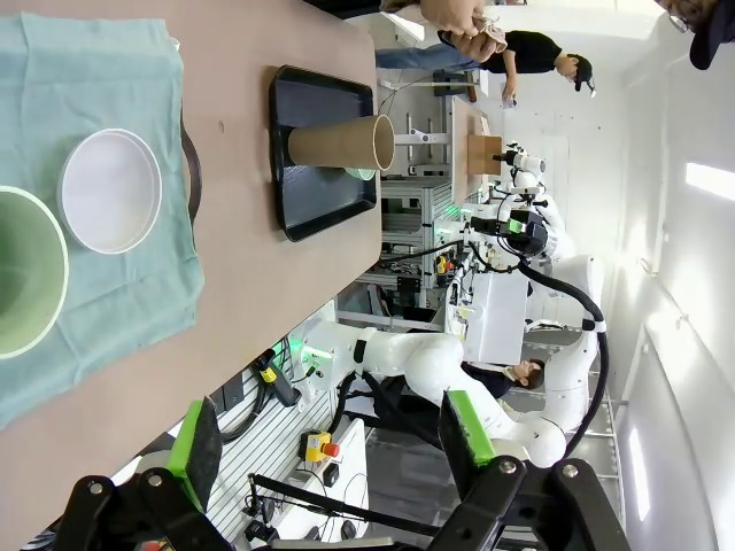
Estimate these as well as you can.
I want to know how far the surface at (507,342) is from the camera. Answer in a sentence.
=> Looking through the camera, the surface at (507,342) is about 253.9 cm away.
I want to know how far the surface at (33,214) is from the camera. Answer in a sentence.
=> Looking through the camera, the surface at (33,214) is about 17.9 cm away.
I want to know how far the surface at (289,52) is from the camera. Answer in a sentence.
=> Looking through the camera, the surface at (289,52) is about 63.0 cm away.
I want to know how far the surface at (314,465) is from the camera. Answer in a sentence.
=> Looking through the camera, the surface at (314,465) is about 111.2 cm away.
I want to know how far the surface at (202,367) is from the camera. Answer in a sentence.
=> Looking through the camera, the surface at (202,367) is about 53.5 cm away.
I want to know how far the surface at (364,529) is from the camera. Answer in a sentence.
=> Looking through the camera, the surface at (364,529) is about 148.3 cm away.
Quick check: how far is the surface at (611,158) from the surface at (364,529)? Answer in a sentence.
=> In the real scene, the surface at (611,158) and the surface at (364,529) are separated by 522.3 cm, point to point.
